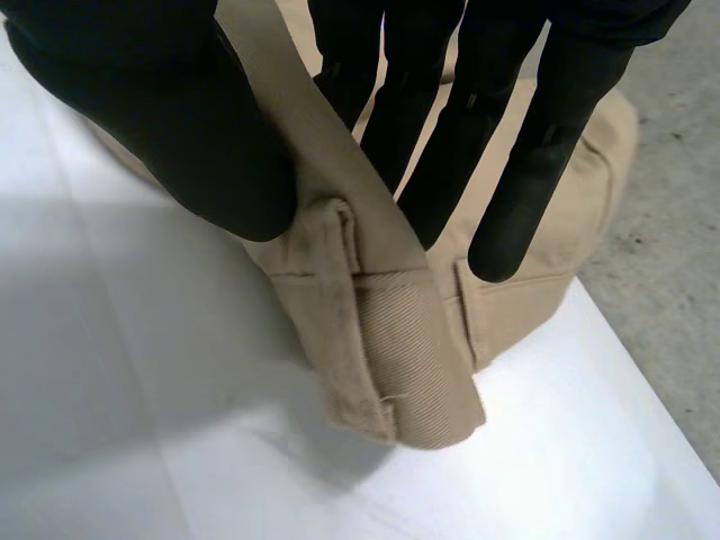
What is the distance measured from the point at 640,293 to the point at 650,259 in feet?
0.127

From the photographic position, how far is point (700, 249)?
456 millimetres

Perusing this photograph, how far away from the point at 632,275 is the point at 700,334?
0.088m

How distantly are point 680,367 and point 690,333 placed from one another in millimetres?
39

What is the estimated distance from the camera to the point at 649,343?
489mm

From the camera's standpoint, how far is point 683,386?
476 mm

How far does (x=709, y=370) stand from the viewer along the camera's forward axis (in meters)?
0.464

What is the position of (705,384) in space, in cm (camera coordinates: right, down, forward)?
(37.2, 12.5, 46.7)

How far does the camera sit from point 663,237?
0.472 meters

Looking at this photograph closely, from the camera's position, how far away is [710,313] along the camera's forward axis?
458mm

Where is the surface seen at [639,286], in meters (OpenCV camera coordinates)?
(0.315, 0.022, 0.488)

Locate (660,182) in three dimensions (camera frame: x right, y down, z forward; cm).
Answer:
(32.5, -8.9, 46.7)

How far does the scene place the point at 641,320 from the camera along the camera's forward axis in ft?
1.611

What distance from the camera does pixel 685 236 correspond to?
461 mm

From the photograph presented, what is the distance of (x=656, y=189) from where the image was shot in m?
0.470
